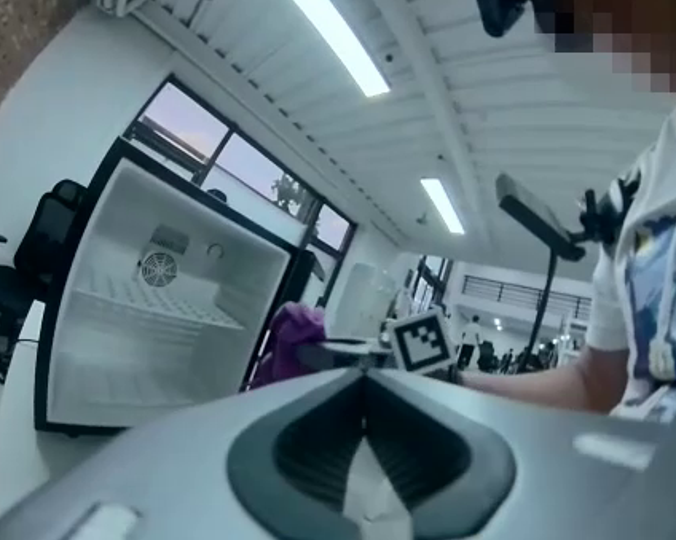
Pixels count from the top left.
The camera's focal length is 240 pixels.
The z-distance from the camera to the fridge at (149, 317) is 462 millimeters.
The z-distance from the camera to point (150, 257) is 423 millimeters.
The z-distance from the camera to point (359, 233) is 3720 millimeters.
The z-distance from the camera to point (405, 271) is 4146 millimeters.
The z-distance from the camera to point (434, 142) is 1806 millimeters.
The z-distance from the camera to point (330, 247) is 3558 millimeters.
